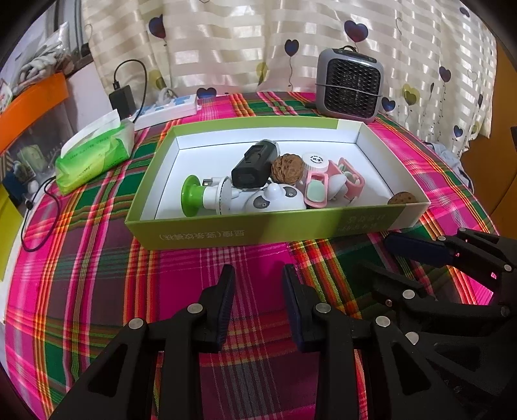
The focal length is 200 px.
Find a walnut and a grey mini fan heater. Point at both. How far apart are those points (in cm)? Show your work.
Walnut: at (288, 166), depth ≈ 15.9 cm
Grey mini fan heater: at (349, 78), depth ≈ 24.0 cm
Gap across the image ≈ 22.5 cm
Depth gap = 24.0 - 15.9 = 8.1 cm
Total distance = √(gap across the image² + depth gap²) = √(22.5² + 8.1²) = 23.9 cm
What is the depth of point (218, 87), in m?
0.379
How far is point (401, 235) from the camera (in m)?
0.122
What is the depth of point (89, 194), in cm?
18.5
